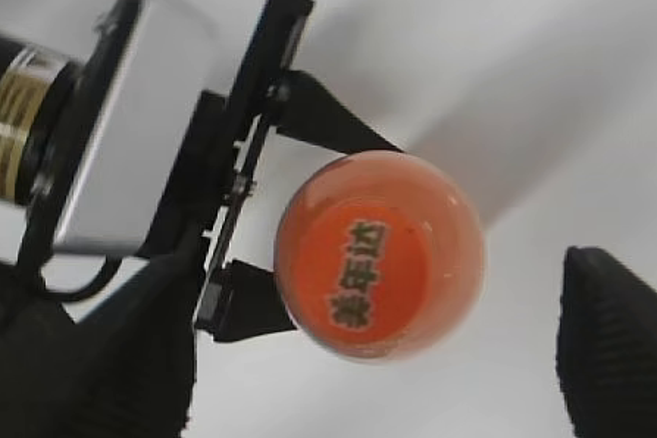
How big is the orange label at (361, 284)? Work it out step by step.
True size ~ 2.9 cm
Edges: (361, 202), (361, 343)
Size in pixels = 343 - 202 = 141 px
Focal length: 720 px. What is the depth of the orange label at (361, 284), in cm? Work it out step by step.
Distance = focal length * true size / size in pixels = 720 * 2.9 / 141 = 14.8 cm
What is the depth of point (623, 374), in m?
0.094
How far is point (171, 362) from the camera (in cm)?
10.5
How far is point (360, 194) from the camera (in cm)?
18.9
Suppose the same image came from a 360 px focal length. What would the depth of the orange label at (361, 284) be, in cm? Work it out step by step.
Distance = focal length * true size / size in pixels = 360 * 2.9 / 141 = 7.4 cm
